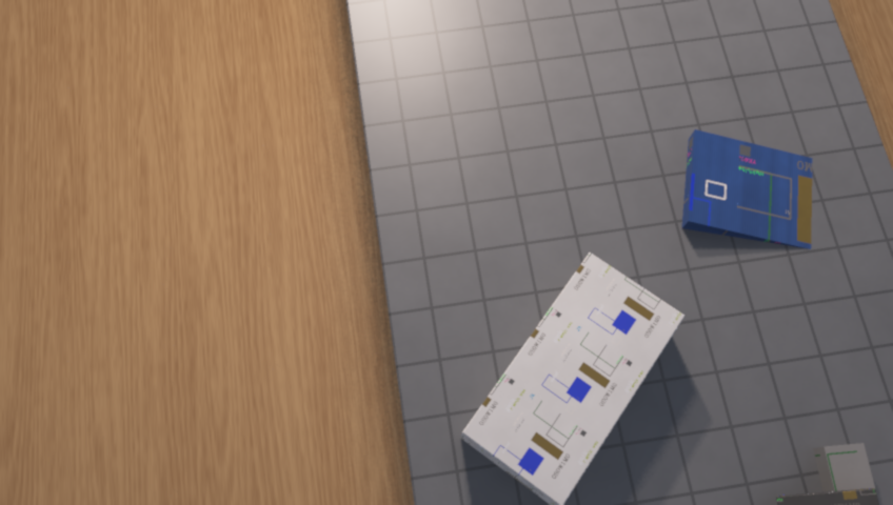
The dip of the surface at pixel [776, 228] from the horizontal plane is 9°.
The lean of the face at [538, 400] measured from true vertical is 90°.
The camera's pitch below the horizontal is 71°.
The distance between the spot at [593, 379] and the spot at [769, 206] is 26 cm.
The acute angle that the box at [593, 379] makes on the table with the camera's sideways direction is 54°.
